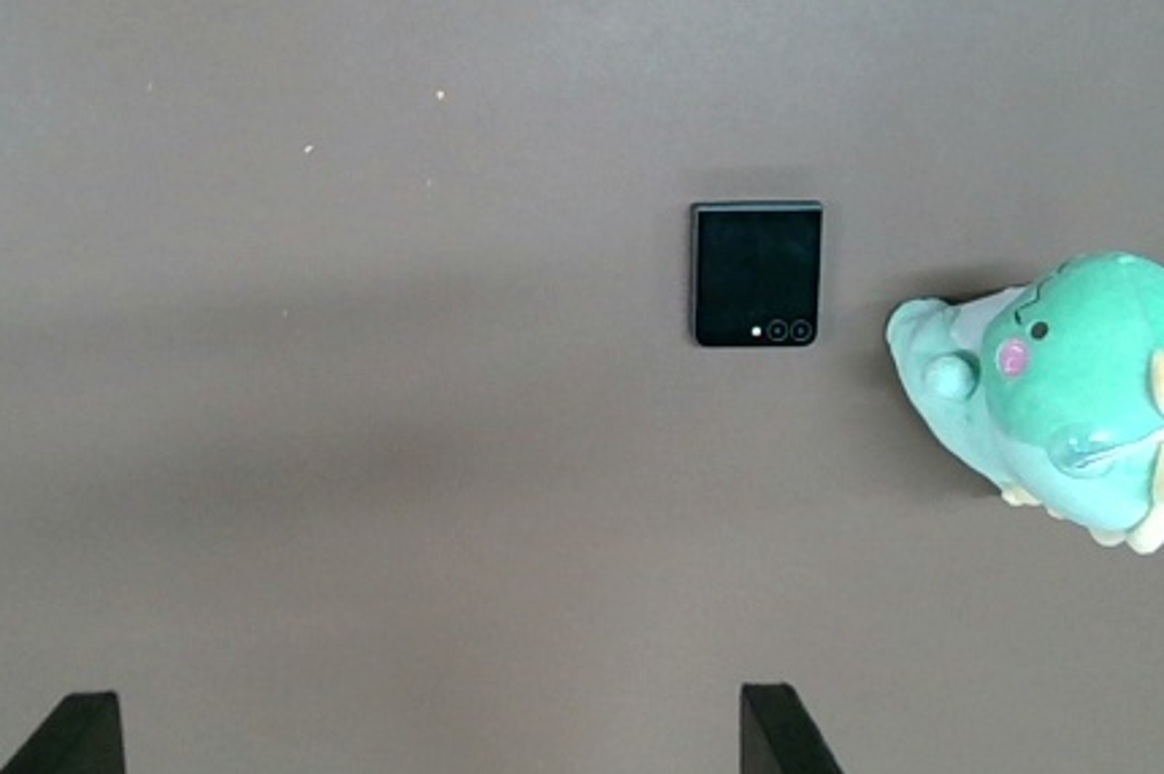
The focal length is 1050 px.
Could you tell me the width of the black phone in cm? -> 7.1 cm or so.
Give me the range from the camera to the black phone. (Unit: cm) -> About 59.7 cm from the camera.
